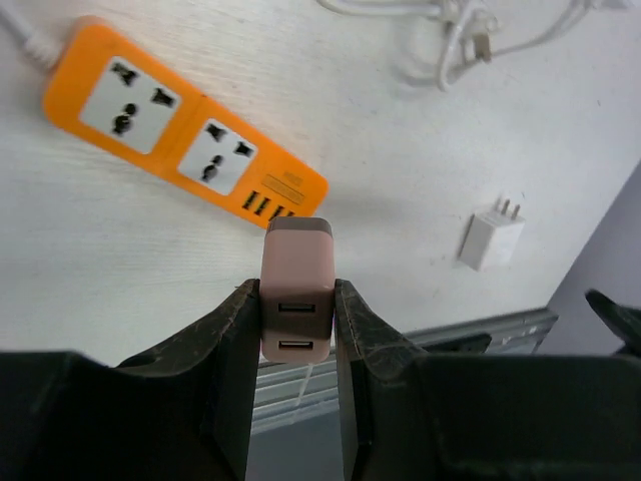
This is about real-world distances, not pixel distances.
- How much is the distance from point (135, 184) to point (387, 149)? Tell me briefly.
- Between point (135, 184) and point (387, 149), the distance is 18.5 centimeters.
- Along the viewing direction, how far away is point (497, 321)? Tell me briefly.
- Point (497, 321) lies at roughly 59.1 centimeters from the camera.
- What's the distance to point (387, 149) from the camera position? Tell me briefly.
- Point (387, 149) is at a depth of 31.0 centimeters.
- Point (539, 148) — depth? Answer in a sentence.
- In this image, the depth of point (539, 148) is roughly 41.0 centimeters.
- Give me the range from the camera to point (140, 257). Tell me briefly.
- The distance between the lens and point (140, 257) is 25.5 centimeters.
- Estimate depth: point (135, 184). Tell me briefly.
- Along the camera's viewing axis, point (135, 184) is 23.0 centimeters out.
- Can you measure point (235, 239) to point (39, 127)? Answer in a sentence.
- The segment joining point (235, 239) and point (39, 127) has a length of 13.3 centimeters.
